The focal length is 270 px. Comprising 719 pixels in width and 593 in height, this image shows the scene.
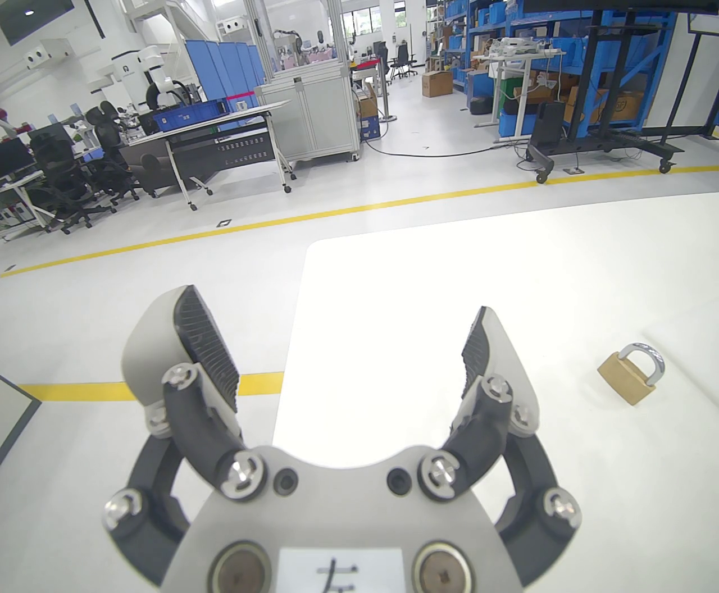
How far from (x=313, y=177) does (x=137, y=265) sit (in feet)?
6.091

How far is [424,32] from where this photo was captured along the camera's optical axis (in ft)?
19.832

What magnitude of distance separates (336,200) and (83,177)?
381.2 centimetres

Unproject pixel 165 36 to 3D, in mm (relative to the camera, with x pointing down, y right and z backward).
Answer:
(-5619, -3967, -5240)

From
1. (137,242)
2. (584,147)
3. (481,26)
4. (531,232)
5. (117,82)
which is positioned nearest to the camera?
(531,232)

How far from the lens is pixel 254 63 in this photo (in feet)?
19.188

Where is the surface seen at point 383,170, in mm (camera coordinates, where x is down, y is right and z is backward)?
(-1266, 344, -2674)

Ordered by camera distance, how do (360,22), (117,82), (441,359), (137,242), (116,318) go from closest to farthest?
1. (441,359)
2. (116,318)
3. (137,242)
4. (117,82)
5. (360,22)

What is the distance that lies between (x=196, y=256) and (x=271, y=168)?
72.97 inches

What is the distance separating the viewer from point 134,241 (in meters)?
2.571

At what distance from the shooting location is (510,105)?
2.621m

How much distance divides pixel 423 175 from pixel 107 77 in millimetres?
4153

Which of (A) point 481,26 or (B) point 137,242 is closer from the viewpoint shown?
(B) point 137,242

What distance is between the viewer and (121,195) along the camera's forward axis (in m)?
3.814

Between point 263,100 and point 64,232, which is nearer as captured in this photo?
point 263,100

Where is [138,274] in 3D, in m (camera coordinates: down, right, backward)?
(-0.178, -1.679, -2.076)

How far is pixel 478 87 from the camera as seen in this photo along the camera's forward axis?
3.932m

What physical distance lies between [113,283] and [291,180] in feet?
6.287

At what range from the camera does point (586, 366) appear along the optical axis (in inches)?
10.92

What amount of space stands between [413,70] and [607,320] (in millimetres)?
8776

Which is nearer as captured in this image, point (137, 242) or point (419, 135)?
point (137, 242)

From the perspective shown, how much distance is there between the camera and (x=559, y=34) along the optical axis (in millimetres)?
2911

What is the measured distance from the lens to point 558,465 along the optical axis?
0.733 feet
